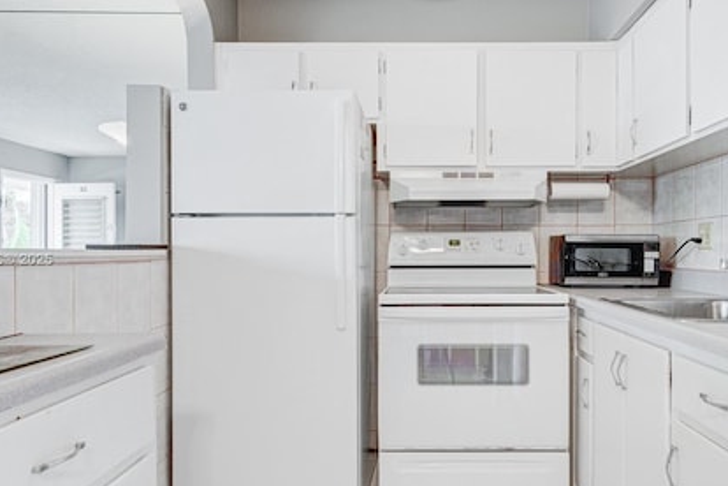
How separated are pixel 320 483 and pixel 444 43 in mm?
2142

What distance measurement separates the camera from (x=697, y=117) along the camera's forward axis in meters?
1.72

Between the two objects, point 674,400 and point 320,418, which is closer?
point 674,400

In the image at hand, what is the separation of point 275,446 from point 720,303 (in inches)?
70.4

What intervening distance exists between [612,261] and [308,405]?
1.64 meters

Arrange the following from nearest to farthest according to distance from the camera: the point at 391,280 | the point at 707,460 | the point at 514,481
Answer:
the point at 707,460 → the point at 514,481 → the point at 391,280

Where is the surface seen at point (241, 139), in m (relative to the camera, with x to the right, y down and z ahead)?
(-0.47, -0.40, 2.03)

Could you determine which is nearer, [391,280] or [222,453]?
[222,453]

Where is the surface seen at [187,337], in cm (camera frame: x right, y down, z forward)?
(-69, 37, 203)

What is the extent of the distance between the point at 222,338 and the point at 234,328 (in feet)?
0.21

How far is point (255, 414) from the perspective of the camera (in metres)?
2.00

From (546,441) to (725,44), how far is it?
1523mm

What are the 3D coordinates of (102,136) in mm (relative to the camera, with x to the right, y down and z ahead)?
(-3120, -1266, 6356)

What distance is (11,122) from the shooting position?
5.80 metres

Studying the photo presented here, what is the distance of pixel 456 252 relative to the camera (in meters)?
2.70

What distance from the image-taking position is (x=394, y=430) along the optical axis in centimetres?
204

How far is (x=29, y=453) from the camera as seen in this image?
763mm

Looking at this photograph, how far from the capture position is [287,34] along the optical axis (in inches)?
112

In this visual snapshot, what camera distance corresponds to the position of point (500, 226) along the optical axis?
9.18 ft

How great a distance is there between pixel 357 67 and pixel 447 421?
1704 millimetres

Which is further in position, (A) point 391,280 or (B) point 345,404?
(A) point 391,280

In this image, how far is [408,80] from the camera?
99.9 inches

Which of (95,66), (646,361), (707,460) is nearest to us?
(707,460)
